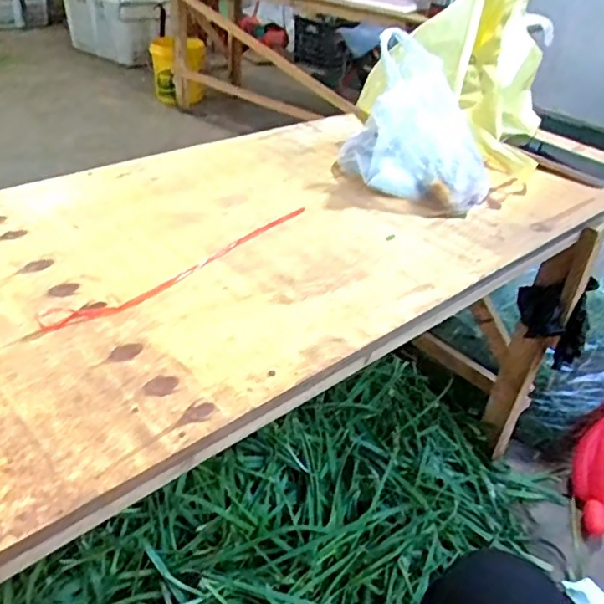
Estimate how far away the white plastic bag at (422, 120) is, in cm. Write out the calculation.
Edge pixels: (418, 41), (368, 187)
True span ≈ 19.1 cm
Span in pixels = √((418 − 368)² + (187 − 41)²) = 154 px
Focal length ≈ 600 px
Distance = focal length × true span ÷ span in pixels = 600 × 19.1 ÷ 154 = 74.4 cm
